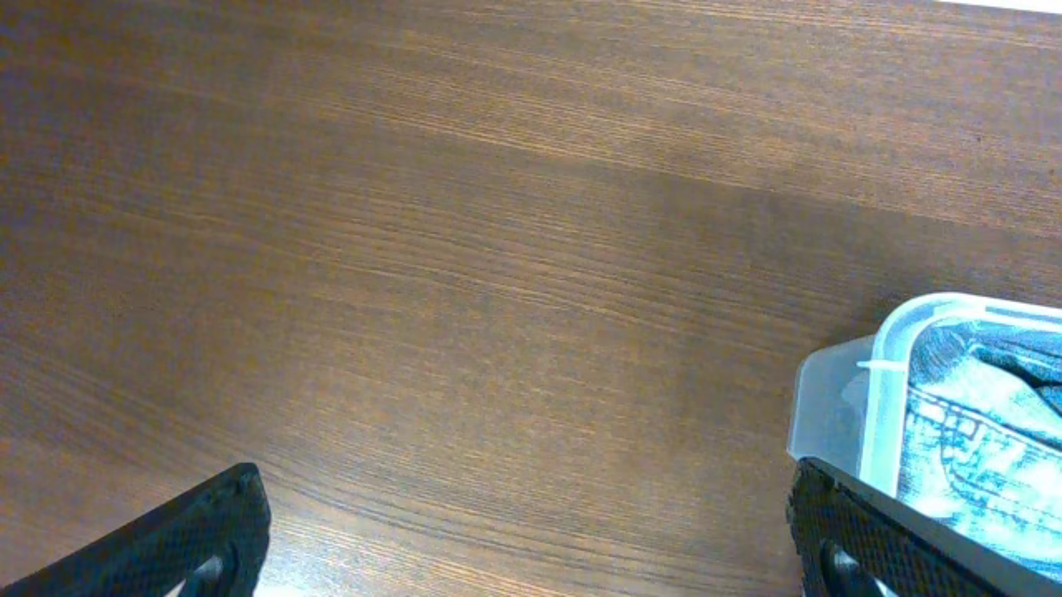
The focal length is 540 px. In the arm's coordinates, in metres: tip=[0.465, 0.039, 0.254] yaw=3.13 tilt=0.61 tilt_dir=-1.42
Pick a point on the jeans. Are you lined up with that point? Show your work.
Jeans: pixel (983, 423)
Going straight down, the gripper lands at: (573, 407)
Error right in the picture ≈ 0.171 m
Error up in the picture ≈ 0.002 m
Picture right, in the arm's axes = (cos(yaw), sin(yaw)) = (cos(3.13), sin(3.13)) = (-1.000, 0.012)
Picture up, in the arm's axes = (-sin(yaw), cos(yaw)) = (-0.012, -1.000)
Move = error right · picture right + error up · picture up = 0.171 · (-1.000, 0.012) + 0.002 · (-0.012, -1.000) = (-0.171, 0.000) m
Target = tip + move = (0.465, 0.039) + (-0.171, 0.000) = (0.294, 0.039) m
Length of the move = √((-0.171)² + 0.000²) = 0.171 m
Lined up (within 0.02 m)? 0.171 ≥ 0.02, so no
